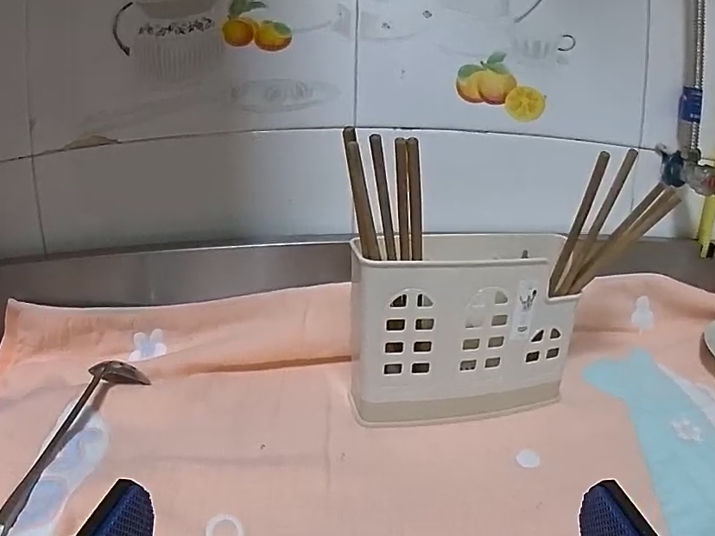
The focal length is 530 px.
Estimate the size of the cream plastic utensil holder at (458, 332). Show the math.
Actual size ≈ 15.5 cm
Opposite edges: (464, 235), (464, 419)
Size in pixels = 419 - 235 = 184 px
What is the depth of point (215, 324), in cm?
50.6
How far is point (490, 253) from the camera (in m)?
0.445
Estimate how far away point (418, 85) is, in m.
0.471
